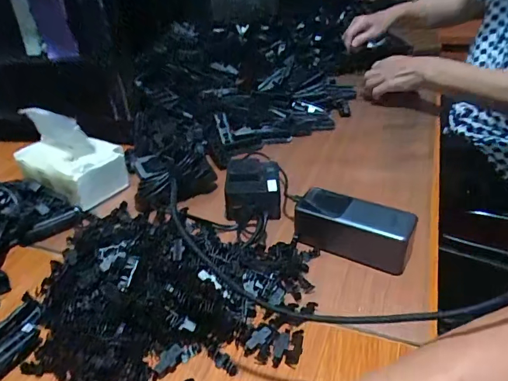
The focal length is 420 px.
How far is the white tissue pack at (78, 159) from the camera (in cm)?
58.7
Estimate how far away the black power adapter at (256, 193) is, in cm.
54.4
